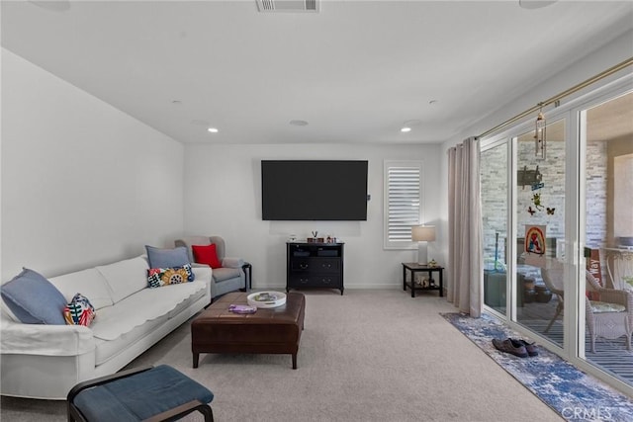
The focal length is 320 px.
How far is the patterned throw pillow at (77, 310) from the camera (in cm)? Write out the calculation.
Edge pixels: (79, 293), (79, 325)
Actual size ≈ 25.6 cm
Size in pixels = 325 - 293 = 32 px
Distance = focal length · actual size / size in pixels = 320 · 25.6 / 32 = 256.0 cm
